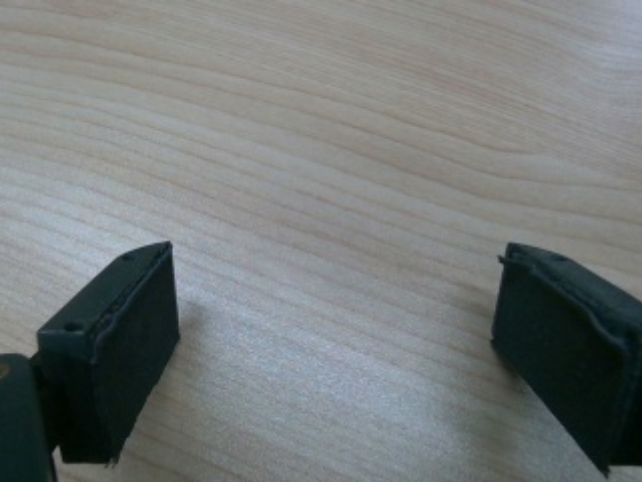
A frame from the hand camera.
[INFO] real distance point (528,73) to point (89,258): 5.9 inches.
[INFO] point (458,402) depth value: 3.8 inches.
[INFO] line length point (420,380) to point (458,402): 0.4 inches.
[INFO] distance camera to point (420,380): 3.9 inches.
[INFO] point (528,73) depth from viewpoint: 5.9 inches.
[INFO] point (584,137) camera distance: 5.4 inches.
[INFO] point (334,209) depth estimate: 4.7 inches.
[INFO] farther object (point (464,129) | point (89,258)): Point (464,129).
